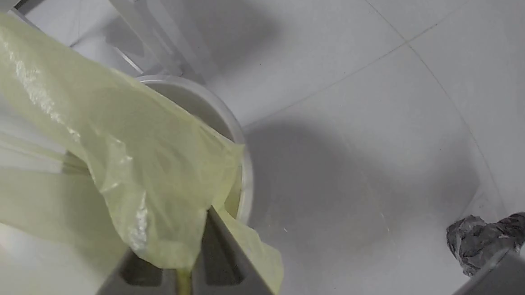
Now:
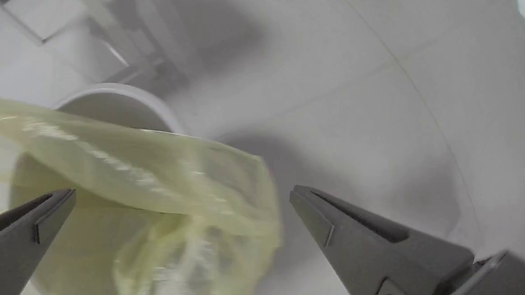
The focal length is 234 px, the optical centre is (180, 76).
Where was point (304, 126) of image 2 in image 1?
[325, 111]
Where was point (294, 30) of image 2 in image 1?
[308, 22]
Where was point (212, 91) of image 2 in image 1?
[235, 84]
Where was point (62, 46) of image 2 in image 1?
[84, 52]
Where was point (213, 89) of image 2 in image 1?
[235, 82]
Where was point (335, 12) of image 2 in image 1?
[345, 3]
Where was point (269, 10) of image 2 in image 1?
[283, 5]
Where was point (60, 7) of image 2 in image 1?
[79, 17]
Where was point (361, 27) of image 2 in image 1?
[371, 15]
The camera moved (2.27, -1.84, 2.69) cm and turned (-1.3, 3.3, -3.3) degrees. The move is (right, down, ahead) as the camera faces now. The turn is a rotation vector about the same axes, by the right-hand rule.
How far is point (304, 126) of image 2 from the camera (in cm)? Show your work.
In image 1: (325, 111)
Lens distortion: too large to triangulate
Estimated depth ~ 37.6 cm
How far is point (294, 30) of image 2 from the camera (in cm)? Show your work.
In image 1: (308, 22)
Lens distortion: too large to triangulate
Estimated depth ~ 47.1 cm
